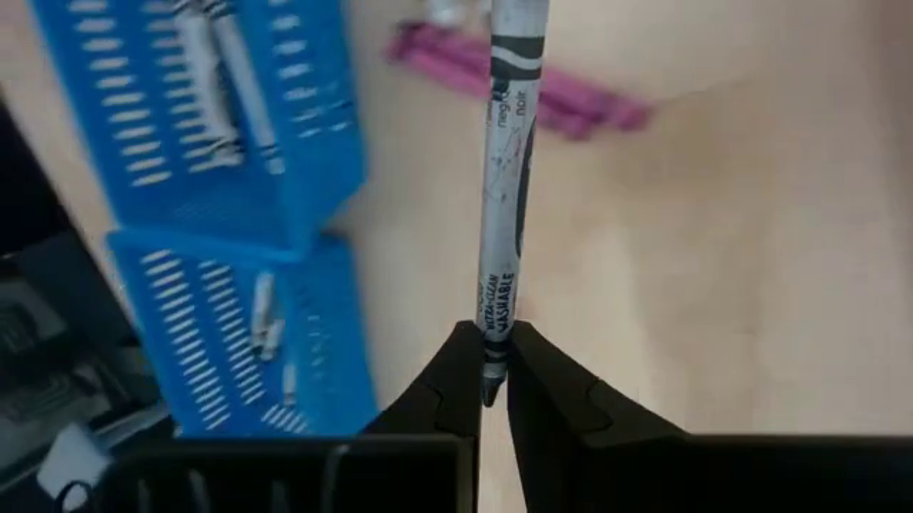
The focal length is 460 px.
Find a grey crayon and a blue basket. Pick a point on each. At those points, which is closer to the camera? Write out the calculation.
Grey crayon: pixel (502, 208), depth ≈ 8.2 cm
Blue basket: pixel (189, 284), depth ≈ 24.8 cm
Comparison: 8.2 < 24.8
Answer: grey crayon
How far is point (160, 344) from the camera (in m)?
0.242
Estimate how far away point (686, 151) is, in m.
0.146
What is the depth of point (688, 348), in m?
0.170
